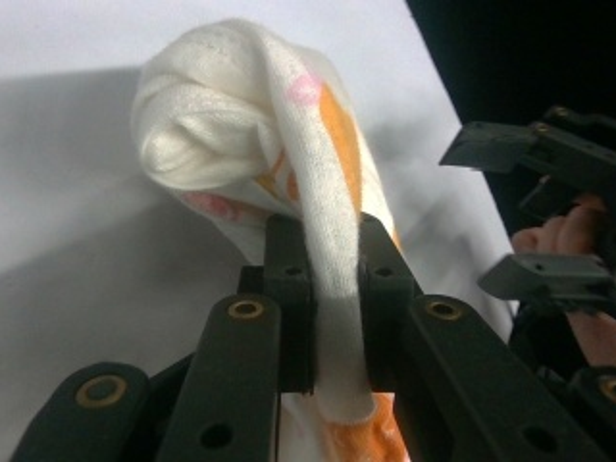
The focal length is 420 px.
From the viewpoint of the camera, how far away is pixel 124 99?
0.414 feet

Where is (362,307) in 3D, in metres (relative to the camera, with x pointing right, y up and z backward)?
(0.010, -0.015, -0.081)

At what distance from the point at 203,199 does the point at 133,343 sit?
1.72 inches

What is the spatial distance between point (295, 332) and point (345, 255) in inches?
0.70

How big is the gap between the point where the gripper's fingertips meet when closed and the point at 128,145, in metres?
0.07

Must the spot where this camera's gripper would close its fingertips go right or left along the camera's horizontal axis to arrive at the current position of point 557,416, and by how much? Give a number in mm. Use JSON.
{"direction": "right", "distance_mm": 27}

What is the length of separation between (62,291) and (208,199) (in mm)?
43

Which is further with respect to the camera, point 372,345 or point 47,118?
point 47,118

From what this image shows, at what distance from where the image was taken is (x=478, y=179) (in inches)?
14.07

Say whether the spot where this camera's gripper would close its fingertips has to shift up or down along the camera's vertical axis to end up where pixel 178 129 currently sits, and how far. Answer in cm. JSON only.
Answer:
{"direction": "up", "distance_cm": 3.0}

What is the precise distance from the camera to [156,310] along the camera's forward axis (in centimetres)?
11.7

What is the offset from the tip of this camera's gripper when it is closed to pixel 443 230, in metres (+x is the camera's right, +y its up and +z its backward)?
(0.086, 0.008, -0.165)

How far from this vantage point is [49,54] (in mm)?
112

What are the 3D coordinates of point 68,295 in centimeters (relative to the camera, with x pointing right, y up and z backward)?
(-6.0, -1.6, -10.0)

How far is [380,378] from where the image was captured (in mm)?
84

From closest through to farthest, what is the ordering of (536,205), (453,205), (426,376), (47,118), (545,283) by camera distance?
1. (426,376)
2. (47,118)
3. (545,283)
4. (536,205)
5. (453,205)

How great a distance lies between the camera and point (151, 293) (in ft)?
0.38

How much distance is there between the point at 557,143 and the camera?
0.21 metres

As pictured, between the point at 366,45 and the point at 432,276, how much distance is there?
0.491ft

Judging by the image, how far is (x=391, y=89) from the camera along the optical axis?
10.93 inches

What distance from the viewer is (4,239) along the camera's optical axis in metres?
0.09

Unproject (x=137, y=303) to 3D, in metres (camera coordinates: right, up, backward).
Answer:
(-0.047, -0.020, -0.113)

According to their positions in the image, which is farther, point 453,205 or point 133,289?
point 453,205

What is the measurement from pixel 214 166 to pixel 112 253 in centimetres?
4.0

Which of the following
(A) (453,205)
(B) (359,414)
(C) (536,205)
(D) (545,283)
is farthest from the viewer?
(A) (453,205)

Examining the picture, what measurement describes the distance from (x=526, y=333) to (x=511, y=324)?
0.01 m

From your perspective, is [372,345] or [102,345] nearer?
[372,345]
